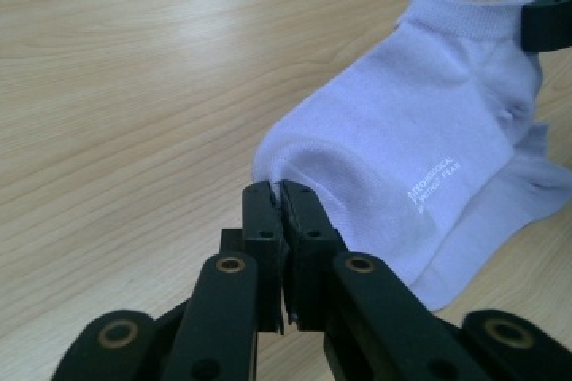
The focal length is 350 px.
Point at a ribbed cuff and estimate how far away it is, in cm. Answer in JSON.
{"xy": [482, 19], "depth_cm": 15.5}
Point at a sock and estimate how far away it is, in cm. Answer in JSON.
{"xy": [398, 140], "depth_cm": 14.2}
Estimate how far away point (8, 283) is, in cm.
16.1
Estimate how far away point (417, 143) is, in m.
0.145
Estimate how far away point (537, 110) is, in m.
0.280
